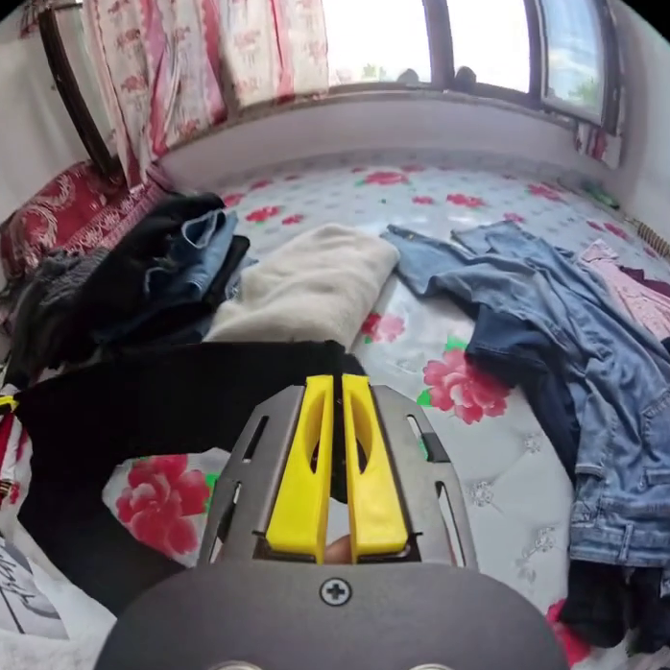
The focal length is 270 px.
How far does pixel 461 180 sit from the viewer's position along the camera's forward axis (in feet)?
3.376

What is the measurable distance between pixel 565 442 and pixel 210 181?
1.958 metres

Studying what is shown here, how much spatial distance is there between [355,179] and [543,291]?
92.8 cm

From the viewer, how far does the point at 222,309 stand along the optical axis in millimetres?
476

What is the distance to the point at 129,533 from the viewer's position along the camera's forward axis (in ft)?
0.943

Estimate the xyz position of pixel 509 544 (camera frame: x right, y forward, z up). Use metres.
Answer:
(0.235, 0.235, -0.260)

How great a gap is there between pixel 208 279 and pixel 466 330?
1.585 feet

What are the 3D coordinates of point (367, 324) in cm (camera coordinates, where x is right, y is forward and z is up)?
(6.2, 52.0, 2.0)

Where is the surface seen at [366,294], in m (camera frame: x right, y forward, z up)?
(0.054, 0.471, 0.072)

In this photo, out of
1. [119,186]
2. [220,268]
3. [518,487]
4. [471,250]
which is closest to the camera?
[518,487]

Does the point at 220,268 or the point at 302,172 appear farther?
the point at 302,172

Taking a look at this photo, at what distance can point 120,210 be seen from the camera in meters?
1.184

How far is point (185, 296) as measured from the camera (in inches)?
17.05

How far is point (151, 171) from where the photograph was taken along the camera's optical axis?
1319 millimetres

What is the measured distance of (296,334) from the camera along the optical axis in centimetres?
38.7

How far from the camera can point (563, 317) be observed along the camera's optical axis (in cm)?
39.8

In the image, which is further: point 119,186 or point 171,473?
point 119,186

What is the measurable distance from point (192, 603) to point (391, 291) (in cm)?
58.6

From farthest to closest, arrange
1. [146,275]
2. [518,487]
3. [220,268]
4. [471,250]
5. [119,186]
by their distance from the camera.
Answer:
[119,186]
[471,250]
[220,268]
[146,275]
[518,487]

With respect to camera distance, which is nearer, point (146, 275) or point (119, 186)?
point (146, 275)

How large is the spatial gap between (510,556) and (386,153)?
164.6cm

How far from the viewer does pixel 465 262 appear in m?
0.600

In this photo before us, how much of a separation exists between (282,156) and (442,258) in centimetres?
124.3
